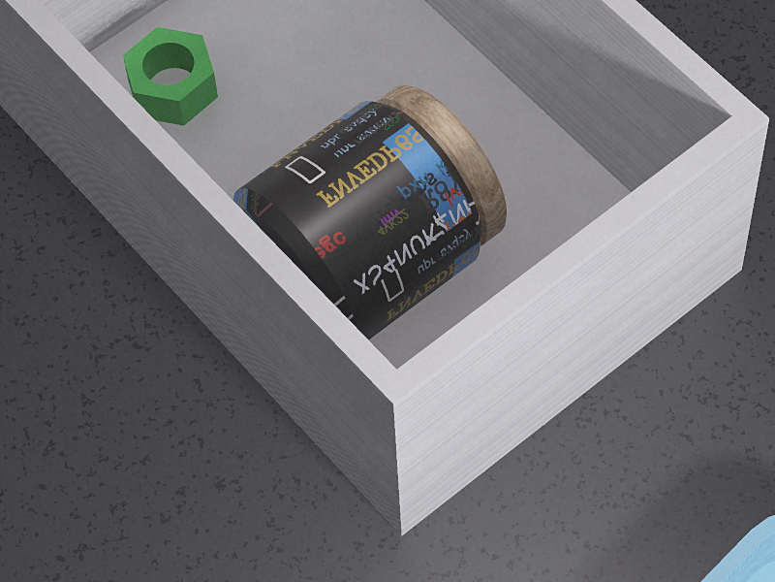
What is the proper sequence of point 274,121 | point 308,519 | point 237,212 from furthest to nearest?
1. point 274,121
2. point 308,519
3. point 237,212

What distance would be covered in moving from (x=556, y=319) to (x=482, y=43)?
20.9 cm

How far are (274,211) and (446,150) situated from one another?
7.9 centimetres

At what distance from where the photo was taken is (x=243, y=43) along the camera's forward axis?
1162 millimetres

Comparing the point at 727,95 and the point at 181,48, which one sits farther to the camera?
the point at 181,48

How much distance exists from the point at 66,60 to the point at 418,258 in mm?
169

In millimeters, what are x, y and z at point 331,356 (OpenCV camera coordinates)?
(-22, 26, 958)

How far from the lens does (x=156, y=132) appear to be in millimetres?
996

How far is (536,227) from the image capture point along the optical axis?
1.105m

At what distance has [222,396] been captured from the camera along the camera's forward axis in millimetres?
1070

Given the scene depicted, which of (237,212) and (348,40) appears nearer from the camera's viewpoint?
(237,212)

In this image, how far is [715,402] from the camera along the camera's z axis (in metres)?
1.061

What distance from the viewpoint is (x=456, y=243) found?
1.038 metres

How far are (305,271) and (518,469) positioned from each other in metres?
0.129

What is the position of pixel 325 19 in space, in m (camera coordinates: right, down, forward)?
(-0.030, -0.130, 1.168)

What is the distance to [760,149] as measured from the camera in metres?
1.008

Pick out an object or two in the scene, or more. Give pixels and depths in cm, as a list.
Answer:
- nut [170, 55]: 114.8 cm

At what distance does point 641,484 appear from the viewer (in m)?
1.042
